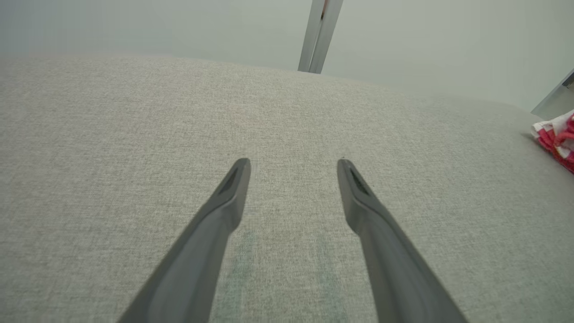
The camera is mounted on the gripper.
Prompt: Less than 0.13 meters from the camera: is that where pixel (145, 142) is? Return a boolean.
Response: False

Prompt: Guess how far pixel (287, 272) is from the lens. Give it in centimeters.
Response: 12.8 centimeters

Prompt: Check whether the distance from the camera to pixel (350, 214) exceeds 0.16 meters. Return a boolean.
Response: False

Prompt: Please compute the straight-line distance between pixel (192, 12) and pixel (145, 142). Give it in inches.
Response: 19.6 inches

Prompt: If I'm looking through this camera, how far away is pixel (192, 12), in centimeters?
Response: 52.2 centimeters

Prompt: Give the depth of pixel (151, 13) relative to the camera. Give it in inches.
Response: 20.2 inches

